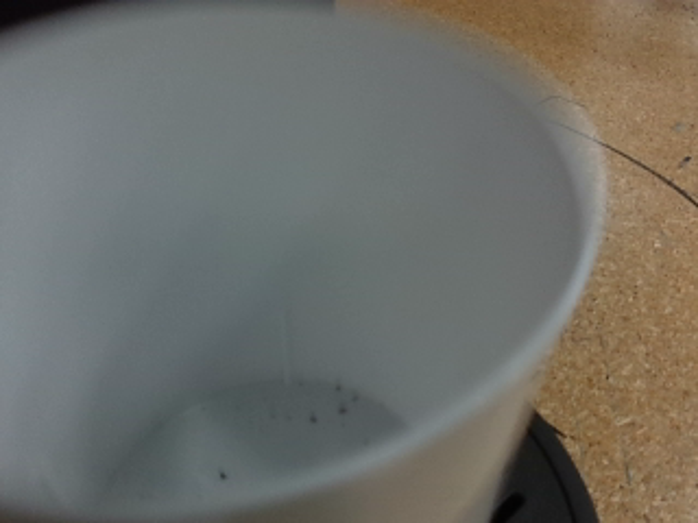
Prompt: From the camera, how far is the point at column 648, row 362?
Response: 19.9 centimetres

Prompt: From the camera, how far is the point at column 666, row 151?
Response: 29.2 centimetres

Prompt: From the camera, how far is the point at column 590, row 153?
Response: 28.3 centimetres

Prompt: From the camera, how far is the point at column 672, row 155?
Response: 29.0 centimetres

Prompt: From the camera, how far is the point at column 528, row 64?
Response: 35.9 centimetres

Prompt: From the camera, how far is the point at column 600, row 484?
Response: 16.8 centimetres

